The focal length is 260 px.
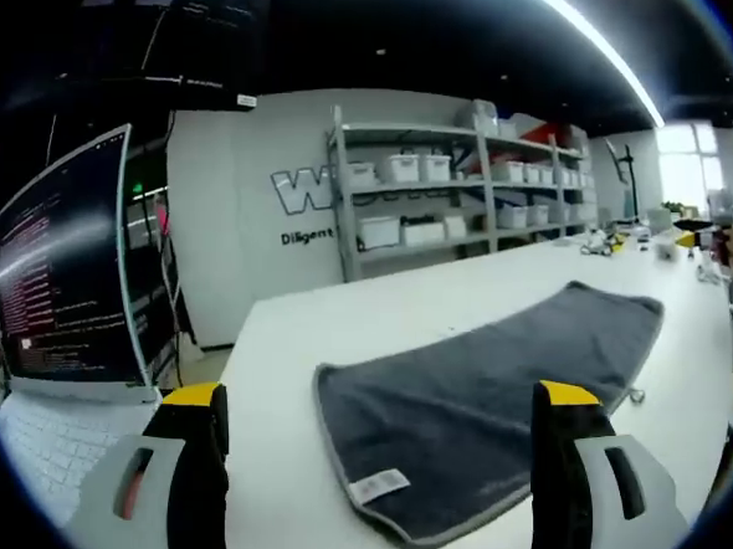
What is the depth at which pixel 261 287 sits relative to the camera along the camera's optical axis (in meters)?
2.63

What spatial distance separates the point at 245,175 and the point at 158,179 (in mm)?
1153

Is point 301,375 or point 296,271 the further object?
point 296,271

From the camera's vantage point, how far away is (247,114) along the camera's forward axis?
7.318ft

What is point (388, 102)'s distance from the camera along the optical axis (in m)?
2.77

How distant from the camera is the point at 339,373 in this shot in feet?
1.42

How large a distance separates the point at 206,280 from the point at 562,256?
9.590ft

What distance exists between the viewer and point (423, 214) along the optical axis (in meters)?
3.14

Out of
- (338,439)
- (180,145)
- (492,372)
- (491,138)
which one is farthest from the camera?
(491,138)

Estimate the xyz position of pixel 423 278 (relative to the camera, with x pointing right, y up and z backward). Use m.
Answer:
(0.217, -0.017, -0.996)

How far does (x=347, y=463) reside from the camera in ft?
0.78

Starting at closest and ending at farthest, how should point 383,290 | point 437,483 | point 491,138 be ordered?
point 437,483 → point 383,290 → point 491,138

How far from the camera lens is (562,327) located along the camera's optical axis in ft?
1.37

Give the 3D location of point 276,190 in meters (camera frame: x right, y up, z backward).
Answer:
(-0.937, 0.862, -2.519)

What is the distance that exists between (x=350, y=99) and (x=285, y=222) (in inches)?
64.91

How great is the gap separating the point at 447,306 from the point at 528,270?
468 mm

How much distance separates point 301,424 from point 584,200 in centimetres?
527.1

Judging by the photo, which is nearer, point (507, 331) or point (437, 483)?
point (437, 483)

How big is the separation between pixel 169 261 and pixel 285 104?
202.6 centimetres

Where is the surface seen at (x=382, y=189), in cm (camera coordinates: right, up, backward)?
(13.4, 75.3, -224.6)

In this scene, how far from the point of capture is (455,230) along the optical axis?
8.912 ft

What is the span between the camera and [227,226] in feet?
7.81
